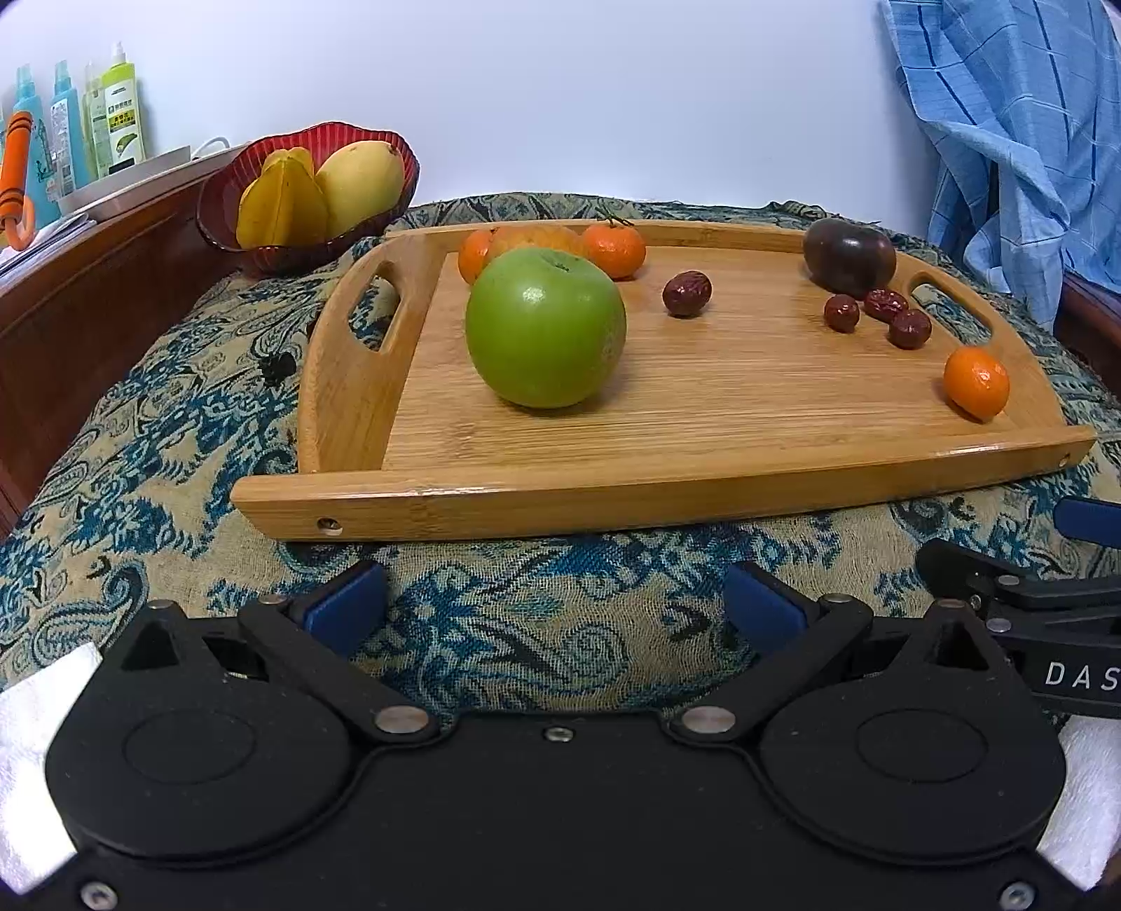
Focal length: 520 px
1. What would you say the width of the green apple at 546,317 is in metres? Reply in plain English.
0.057 meters or so.
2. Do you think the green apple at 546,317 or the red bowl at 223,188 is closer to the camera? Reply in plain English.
The green apple sits closer.
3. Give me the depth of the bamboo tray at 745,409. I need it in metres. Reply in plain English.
The camera is 0.205 meters from the bamboo tray at 745,409.
